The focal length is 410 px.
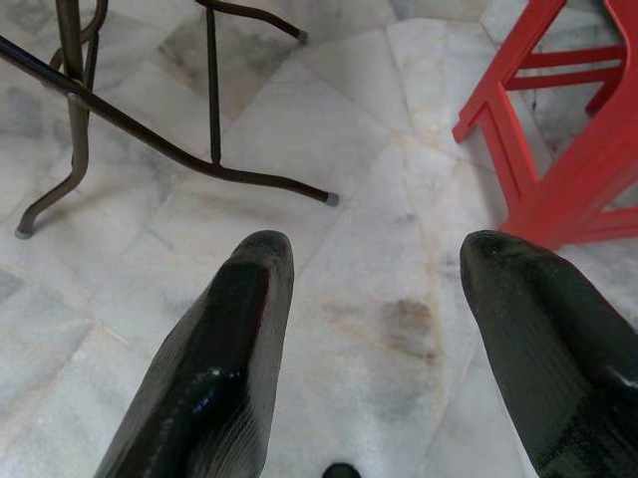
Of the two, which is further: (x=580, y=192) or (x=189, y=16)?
(x=189, y=16)

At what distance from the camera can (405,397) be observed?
0.66 m

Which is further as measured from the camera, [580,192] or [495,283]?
[580,192]

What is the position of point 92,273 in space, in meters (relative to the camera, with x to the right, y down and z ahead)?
(-0.448, 0.078, 0.784)

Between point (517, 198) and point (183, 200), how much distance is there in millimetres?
640

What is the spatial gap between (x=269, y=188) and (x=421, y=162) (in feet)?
1.07

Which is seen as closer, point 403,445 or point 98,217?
point 403,445

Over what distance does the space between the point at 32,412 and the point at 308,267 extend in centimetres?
53.7

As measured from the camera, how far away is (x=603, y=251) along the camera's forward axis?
2.459 ft

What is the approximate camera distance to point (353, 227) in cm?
79.4

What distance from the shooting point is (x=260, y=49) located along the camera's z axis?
1.01 meters

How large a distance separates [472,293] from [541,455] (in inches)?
1.44

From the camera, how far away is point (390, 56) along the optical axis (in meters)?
0.97

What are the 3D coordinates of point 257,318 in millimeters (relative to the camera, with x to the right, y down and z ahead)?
(-10, 13, 62)

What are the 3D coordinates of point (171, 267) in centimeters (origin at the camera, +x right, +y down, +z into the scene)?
(-28.8, 6.5, 77.8)

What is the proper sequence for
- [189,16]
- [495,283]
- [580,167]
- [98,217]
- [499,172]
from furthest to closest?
[189,16]
[98,217]
[499,172]
[580,167]
[495,283]

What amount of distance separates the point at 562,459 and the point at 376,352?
65.1 centimetres

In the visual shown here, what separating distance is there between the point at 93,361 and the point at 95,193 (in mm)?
361

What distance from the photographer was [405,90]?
0.93 metres

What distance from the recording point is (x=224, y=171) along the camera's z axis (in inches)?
27.29

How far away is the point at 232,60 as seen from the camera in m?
0.99

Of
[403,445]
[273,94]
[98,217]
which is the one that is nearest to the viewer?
[403,445]

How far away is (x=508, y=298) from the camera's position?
75mm
